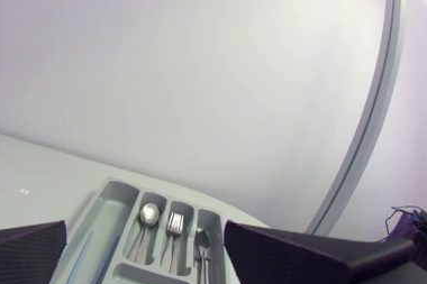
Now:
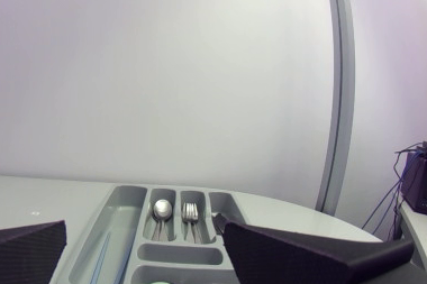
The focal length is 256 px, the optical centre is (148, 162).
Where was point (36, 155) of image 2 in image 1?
[38, 120]
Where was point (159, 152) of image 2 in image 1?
[162, 144]
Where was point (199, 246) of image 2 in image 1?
[172, 276]
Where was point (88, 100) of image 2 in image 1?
[100, 76]
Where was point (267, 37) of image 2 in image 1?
[305, 55]
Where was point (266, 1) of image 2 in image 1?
[315, 17]
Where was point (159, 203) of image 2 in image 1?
[147, 208]
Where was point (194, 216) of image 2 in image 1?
[179, 229]
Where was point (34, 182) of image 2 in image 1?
[30, 148]
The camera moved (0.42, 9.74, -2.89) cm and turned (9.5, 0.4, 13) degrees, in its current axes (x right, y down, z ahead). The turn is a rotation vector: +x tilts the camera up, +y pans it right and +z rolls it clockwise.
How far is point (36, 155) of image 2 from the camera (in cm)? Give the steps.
In image 1: (38, 120)
Lens distortion: too large to triangulate
Depth ≈ 79.0 cm
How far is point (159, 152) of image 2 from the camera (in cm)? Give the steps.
In image 1: (162, 144)
Lens distortion: small
Corrected for the turn = (162, 144) rotated by (-9.5, -0.4, -13) degrees = (161, 184)
Parallax in y = 184 - 152 = 32 px
Pixels from centre = 184 - 162 = 22 px
Depth = (focal length * move down - pixels from centre * move ahead) / parallax = (256 * 9.74 - 22 * (-2.89)) / 32 = (2493.44 - (-63.58)) / 32 = 2557.02 / 32 = 79.9 cm
